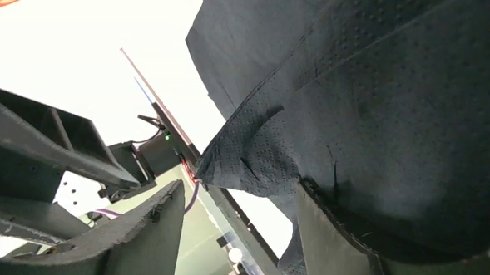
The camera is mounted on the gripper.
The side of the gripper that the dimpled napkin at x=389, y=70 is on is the right.
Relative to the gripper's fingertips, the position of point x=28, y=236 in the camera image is lower.
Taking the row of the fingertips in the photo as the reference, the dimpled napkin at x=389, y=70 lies above it.
